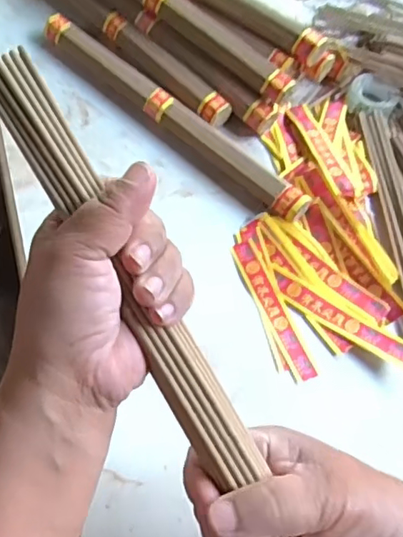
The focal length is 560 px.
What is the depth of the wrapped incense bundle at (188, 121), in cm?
51.9
